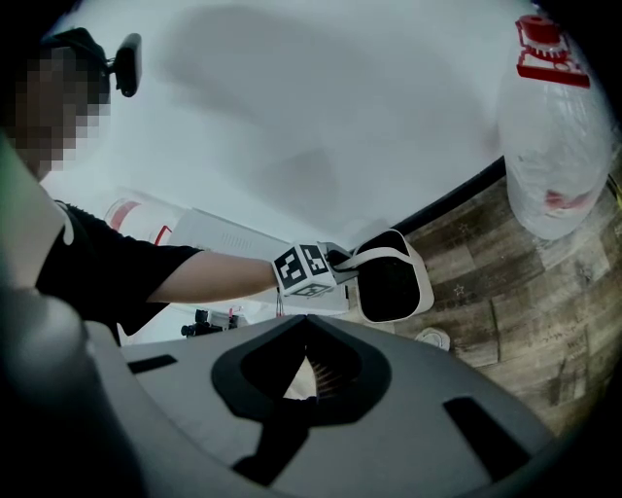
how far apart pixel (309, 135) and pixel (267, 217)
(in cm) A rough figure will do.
around 33 cm

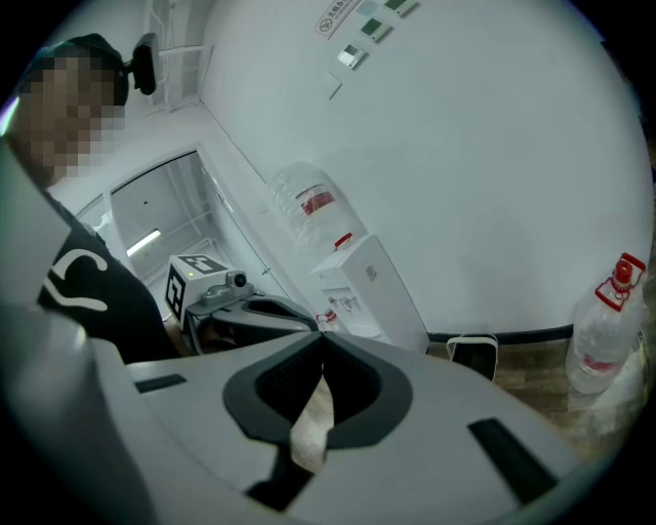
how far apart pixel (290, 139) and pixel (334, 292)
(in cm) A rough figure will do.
around 88 cm

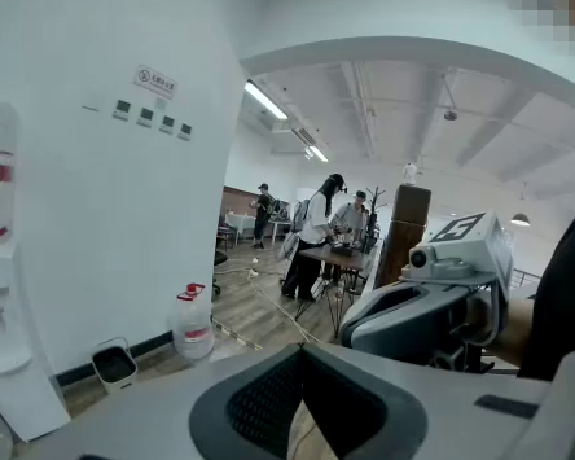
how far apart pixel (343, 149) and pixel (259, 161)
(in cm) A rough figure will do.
around 260 cm

